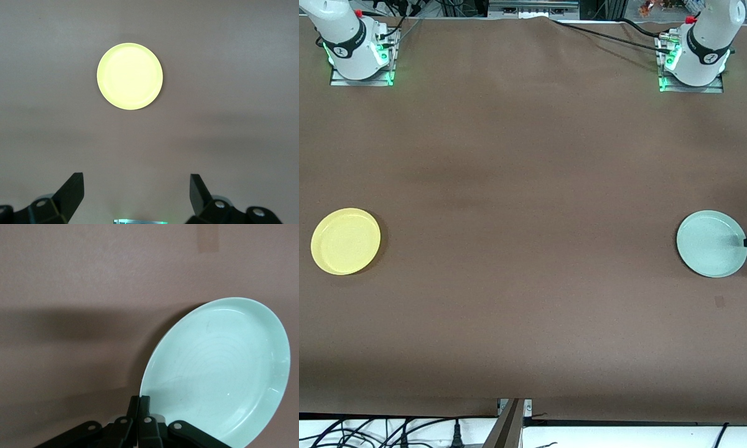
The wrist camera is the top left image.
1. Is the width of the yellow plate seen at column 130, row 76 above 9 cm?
Yes
